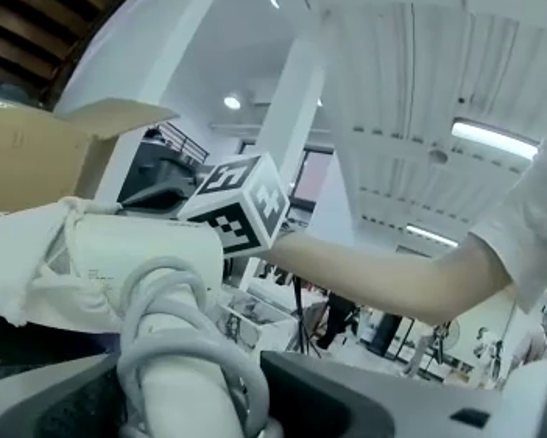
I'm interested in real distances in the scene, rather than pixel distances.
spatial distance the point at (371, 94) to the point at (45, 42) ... 302 centimeters
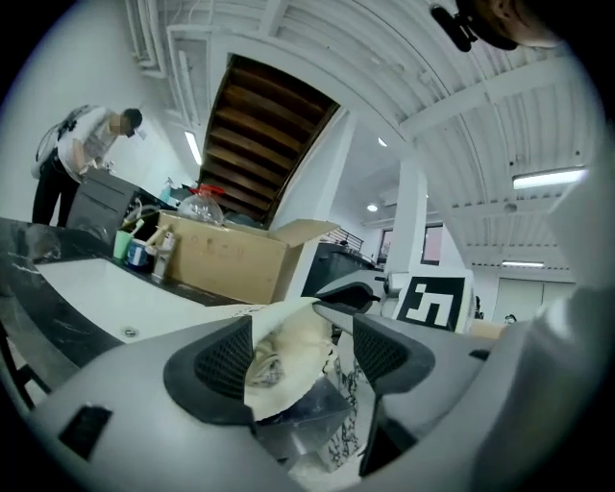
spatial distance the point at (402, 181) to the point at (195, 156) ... 386 centimeters
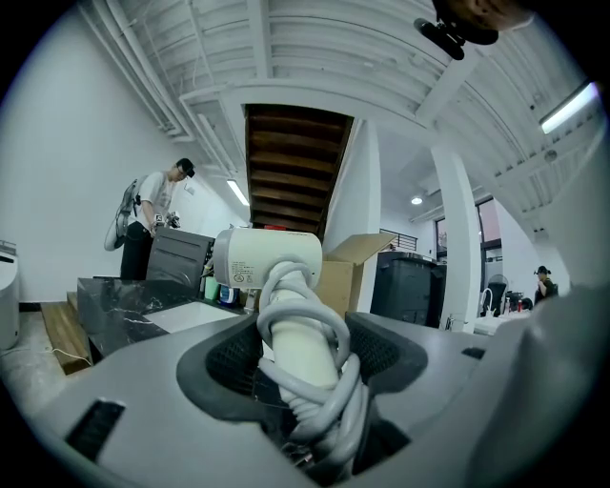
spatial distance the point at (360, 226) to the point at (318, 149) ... 123 centimeters
